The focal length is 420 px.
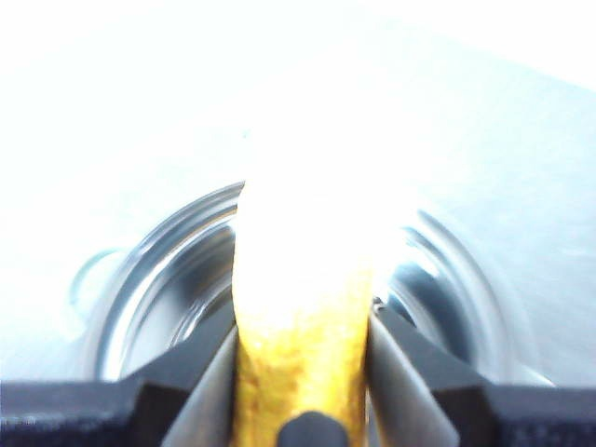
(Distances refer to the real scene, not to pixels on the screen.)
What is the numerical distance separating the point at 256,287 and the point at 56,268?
1.255 feet

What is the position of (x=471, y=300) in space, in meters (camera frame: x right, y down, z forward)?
(0.096, 0.045, 0.243)

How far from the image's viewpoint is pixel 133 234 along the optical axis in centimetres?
42.2

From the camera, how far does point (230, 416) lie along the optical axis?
0.103 metres

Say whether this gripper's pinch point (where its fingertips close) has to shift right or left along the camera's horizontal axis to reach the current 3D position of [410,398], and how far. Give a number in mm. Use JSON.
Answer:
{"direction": "right", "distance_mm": 23}

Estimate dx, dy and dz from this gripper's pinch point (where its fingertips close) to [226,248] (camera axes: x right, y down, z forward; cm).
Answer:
(-5.5, -0.8, 15.8)

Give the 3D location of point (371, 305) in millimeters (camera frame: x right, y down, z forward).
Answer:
(18, 23, 117)

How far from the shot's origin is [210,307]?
0.310 metres

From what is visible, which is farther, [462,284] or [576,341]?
[576,341]

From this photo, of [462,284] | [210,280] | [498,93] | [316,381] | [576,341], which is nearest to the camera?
[316,381]

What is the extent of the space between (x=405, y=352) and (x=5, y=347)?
40.4 cm

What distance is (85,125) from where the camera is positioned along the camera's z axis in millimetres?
500

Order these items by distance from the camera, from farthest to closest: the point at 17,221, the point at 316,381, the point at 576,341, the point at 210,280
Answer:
the point at 17,221
the point at 576,341
the point at 210,280
the point at 316,381

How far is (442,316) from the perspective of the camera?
270 millimetres

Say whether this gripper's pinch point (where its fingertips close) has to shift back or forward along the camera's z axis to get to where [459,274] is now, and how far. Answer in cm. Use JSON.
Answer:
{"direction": "forward", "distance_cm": 11.7}

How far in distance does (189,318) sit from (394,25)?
0.476 m

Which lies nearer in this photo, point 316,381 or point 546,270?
point 316,381

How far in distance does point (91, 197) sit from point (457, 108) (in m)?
0.418

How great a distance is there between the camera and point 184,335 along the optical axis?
0.974 ft

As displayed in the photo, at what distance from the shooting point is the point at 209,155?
47.1 cm

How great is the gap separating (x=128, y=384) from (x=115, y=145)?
47.5cm

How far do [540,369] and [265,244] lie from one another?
13.14 inches

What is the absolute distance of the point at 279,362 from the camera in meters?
0.096

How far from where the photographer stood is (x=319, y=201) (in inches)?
4.06

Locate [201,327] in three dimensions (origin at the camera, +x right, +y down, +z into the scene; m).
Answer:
(-0.026, 0.026, 0.104)

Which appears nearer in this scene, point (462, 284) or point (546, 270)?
point (462, 284)

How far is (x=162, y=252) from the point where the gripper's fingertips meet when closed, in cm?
15.3
